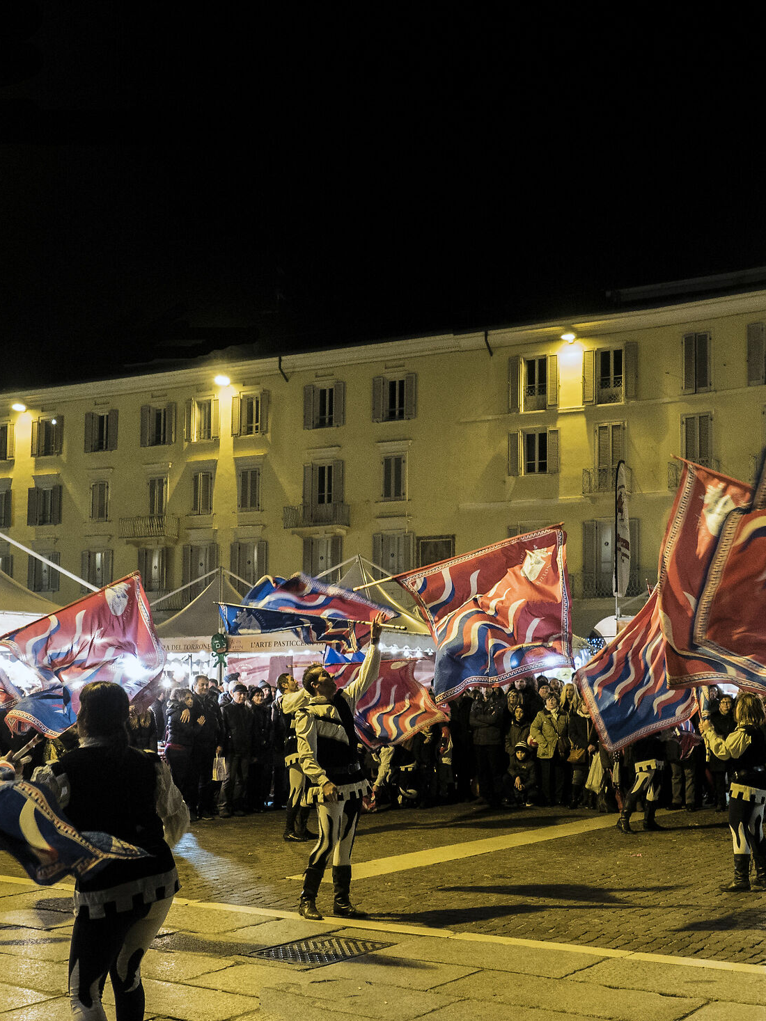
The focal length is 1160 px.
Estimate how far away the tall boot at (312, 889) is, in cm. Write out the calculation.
Endpoints: (312, 865), (310, 919)
Real size ≈ 39.1 cm
Apparent size = sqrt((312 - 310)^2 + (919 - 865)^2) = 54 px
Distance from the camera = focal length * real size / apparent size = 1160 * 39.1 / 54 = 839.9 cm
